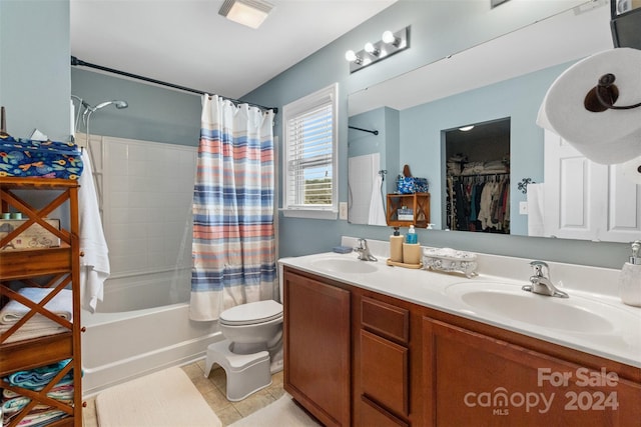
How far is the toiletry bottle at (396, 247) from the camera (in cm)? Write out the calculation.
Edge pixels: (396, 227), (396, 262)
Actual size ≈ 20.1 cm
Size in the image = 262 − 227 = 35 px
Focal length ≈ 290 px
Depth = focal length × actual size ÷ size in the image = 290 × 20.1 ÷ 35 = 166.5 cm
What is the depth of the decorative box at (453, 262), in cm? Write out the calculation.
Edge pixels: (422, 255), (478, 266)
Actual size ≈ 27.4 cm
Size in the image = √((478 − 422)² + (266 − 255)²) = 57 px
Depth = focal length × actual size ÷ size in the image = 290 × 27.4 ÷ 57 = 139.4 cm
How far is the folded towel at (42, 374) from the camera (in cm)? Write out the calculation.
Edge pixels: (10, 386), (71, 370)
Actual size ≈ 26.9 cm
Size in the image = √((71 − 10)² + (386 − 370)²) = 63 px
Depth = focal length × actual size ÷ size in the image = 290 × 26.9 ÷ 63 = 123.8 cm
